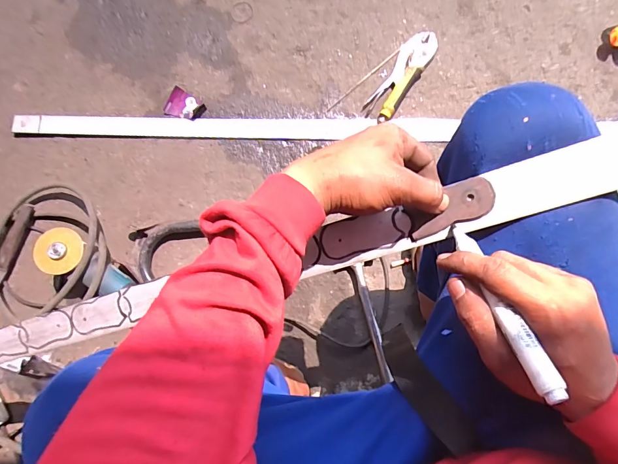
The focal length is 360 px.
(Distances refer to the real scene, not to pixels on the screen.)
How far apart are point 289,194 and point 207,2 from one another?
0.694 meters

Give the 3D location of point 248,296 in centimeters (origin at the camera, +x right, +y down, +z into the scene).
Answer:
(-3.7, 3.9, 22.2)

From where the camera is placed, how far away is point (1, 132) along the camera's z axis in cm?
70.6

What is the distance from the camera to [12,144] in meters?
0.702

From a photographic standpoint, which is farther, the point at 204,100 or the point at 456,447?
the point at 204,100

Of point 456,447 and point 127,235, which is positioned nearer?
point 456,447

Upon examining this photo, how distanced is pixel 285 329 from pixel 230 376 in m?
0.480

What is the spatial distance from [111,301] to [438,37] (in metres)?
0.738

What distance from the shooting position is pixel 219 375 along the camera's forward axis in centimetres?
21.8

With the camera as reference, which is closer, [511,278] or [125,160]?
[511,278]

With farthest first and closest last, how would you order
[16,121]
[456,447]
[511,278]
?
[16,121] → [456,447] → [511,278]

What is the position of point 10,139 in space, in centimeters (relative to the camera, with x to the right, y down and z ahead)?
(-57.3, -17.8, 70.0)

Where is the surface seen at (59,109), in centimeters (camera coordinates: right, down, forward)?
(-49.0, -24.1, 71.6)

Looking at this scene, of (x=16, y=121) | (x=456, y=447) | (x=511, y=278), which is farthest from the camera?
(x=16, y=121)

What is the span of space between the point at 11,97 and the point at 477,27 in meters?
0.928

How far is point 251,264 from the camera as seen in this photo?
21.8 centimetres

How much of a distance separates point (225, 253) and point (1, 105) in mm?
777

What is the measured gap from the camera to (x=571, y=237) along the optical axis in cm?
26.9

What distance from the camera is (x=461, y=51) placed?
2.375 ft

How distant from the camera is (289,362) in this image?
689 mm

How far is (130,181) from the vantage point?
2.378 ft

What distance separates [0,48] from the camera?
72.2cm

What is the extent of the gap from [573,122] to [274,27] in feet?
2.080
